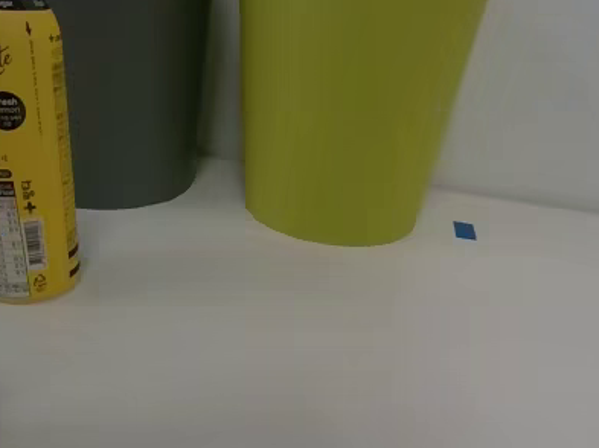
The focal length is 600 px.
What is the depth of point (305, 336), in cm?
37.2
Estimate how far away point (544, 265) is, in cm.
50.6
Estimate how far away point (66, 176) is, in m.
0.346
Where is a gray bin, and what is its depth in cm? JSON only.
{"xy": [122, 49], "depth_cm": 42.4}
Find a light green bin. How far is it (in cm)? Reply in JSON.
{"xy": [355, 70], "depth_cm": 40.8}
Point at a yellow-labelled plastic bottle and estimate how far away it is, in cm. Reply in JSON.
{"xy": [9, 110], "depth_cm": 30.2}
